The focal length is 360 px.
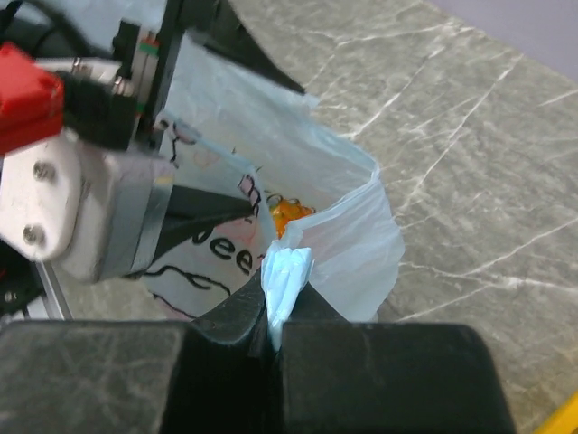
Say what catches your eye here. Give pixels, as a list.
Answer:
- orange fruit [287,210]

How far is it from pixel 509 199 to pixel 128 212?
433 mm

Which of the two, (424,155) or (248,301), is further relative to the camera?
(424,155)

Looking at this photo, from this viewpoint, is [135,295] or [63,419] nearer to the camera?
[63,419]

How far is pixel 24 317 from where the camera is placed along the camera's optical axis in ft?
1.543

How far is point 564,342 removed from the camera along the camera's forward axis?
346mm

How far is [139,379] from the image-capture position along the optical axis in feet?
0.101

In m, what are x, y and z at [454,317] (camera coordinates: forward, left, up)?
(0.373, -0.168, -0.108)

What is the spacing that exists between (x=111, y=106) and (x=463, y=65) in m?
0.537

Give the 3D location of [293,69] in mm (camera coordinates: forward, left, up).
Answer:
(567, 3, 233)

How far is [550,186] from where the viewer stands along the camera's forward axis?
0.412m

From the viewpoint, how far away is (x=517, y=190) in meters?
0.418

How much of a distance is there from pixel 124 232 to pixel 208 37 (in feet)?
0.319

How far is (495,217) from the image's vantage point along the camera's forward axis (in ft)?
1.342

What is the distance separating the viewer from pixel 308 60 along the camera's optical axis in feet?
1.869

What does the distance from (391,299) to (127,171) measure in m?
0.347

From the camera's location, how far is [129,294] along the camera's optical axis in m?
0.454

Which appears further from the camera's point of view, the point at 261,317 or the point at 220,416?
the point at 261,317
